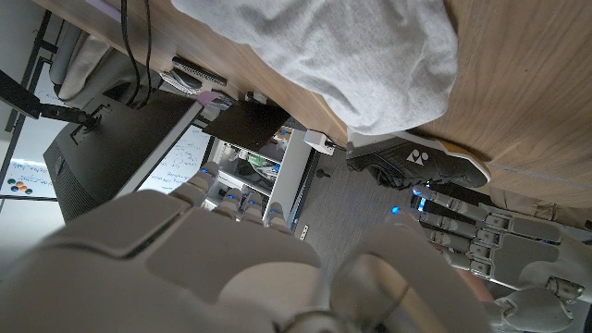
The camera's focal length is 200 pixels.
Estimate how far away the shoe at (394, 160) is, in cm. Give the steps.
Physical size ≈ 25.3 cm
Endpoints: (347, 161), (478, 159)
Size in pixels = √((478 − 347)² + (161 − 159)²) = 131 px
Distance = focal length × physical size ÷ size in pixels = 200 × 25.3 ÷ 131 = 38.6 cm
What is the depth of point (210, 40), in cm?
40.6
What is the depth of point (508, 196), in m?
0.732
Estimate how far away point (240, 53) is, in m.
0.404
